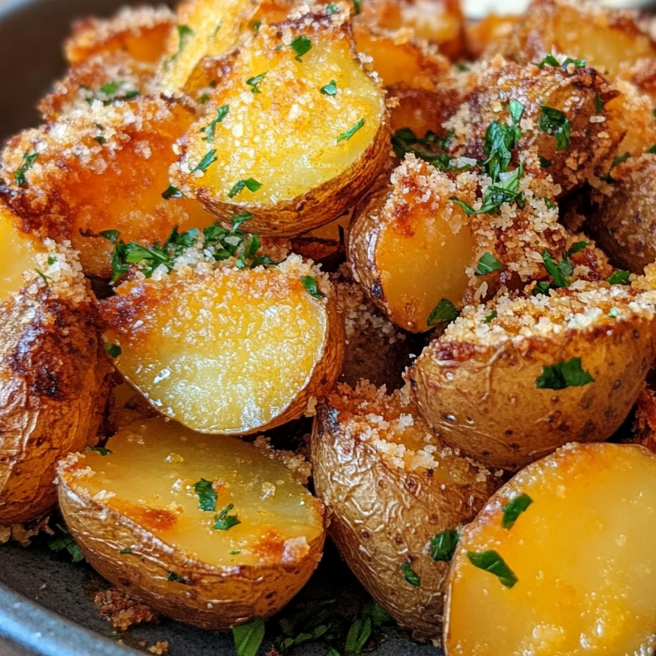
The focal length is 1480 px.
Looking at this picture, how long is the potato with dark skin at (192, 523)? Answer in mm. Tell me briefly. 42 mm end to end.
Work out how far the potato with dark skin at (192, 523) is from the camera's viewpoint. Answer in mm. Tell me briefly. 226 mm.
